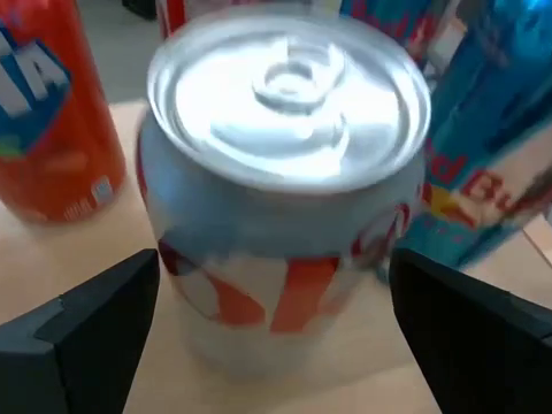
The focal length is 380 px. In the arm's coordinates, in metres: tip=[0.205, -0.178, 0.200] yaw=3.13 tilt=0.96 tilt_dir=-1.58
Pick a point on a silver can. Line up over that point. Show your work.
Silver can: at (282, 171)
Spot straight below the gripper: (283, 270)
Gap right in the picture: about -0.005 m
Gap up in the picture: about -0.003 m
Picture right, in the arm's axes = (cos(yaw), sin(yaw)) = (cos(3.13), sin(3.13)) = (-1.000, 0.012)
Picture up, in the arm's axes = (-sin(yaw), cos(yaw)) = (-0.012, -1.000)
Move = gap right * picture right + gap up * picture up = -0.005 * (-1.000, 0.012) + (-0.003) * (-0.012, -1.000) = (0.005, 0.003) m
Target = tip + move = (0.205, -0.178) + (0.005, 0.003) = (0.210, -0.175) m
Distance to move = sqrt(0.005^2 + 0.003^2) = 0.006 m
Lined up to begin with (within 0.02 m)? 0.006 < 0.02, so yes
